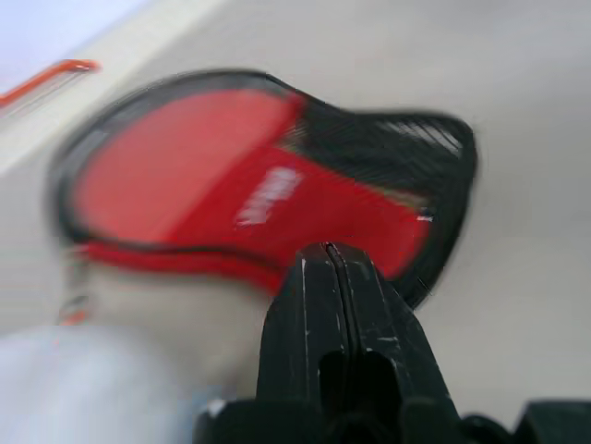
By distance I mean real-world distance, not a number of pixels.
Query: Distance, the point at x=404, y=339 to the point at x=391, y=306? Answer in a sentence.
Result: A straight line from the point at x=404, y=339 to the point at x=391, y=306 would be 0.8 centimeters long.
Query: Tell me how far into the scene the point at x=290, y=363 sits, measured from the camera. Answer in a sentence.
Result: From the viewpoint of this photo, the point at x=290, y=363 is 5.8 centimeters away.
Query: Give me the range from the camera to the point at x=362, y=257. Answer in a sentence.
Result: From the lens, the point at x=362, y=257 is about 8.2 centimeters away.
